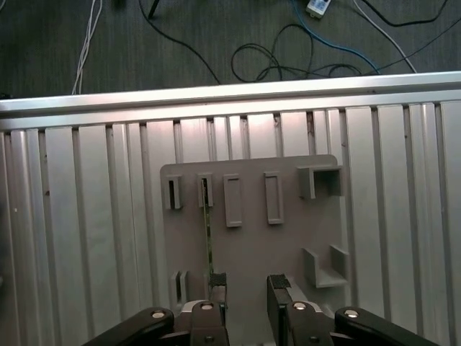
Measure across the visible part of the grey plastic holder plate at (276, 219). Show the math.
Actual size ≈ 20.3 cm
Opposite edges: (167, 257), (340, 245)
Size in the image = sqrt((340 - 167)^2 + (257 - 245)^2) = 173 px
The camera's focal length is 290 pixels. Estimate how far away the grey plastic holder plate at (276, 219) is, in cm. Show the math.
Distance = focal length * actual size / size in the image = 290 * 20.3 / 173 = 34.0 cm
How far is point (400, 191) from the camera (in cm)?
34.5
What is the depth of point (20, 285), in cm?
33.1
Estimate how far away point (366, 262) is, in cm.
34.3
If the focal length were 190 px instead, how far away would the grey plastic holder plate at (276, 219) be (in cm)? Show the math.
Distance = focal length * actual size / size in the image = 190 * 20.3 / 173 = 22.3 cm
